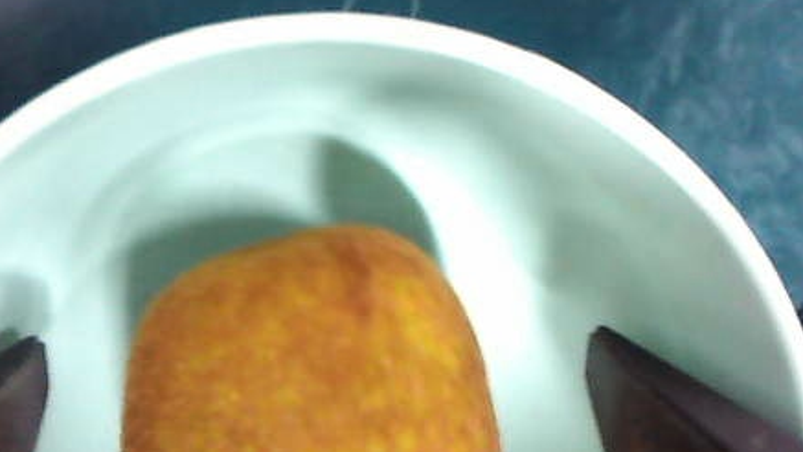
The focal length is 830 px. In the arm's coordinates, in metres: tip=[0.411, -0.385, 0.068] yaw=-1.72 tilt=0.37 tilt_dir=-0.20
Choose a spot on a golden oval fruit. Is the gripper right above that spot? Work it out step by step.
Golden oval fruit: at (318, 421)
Spot straight below the gripper: (327, 355)
Gap right in the image: about -0.001 m
Gap up in the image: about -0.005 m
Image right, in the arm's axes = (cos(yaw), sin(yaw)) = (cos(-1.72), sin(-1.72)) = (-0.149, -0.989)
Image up, in the arm's axes = (-sin(yaw), cos(yaw)) = (0.989, -0.149)
Move = gap right * image right + gap up * image up = -0.001 * (-0.149, -0.989) + (-0.005) * (0.989, -0.149) = (-0.005, 0.002) m
Goal = tip + move = (0.411, -0.385) + (-0.005, 0.002) = (0.406, -0.383) m
Distance to move = sqrt((-0.005)^2 + 0.002^2) = 0.005 m
Lined up (within 0.02 m)? 0.005 < 0.02, so yes
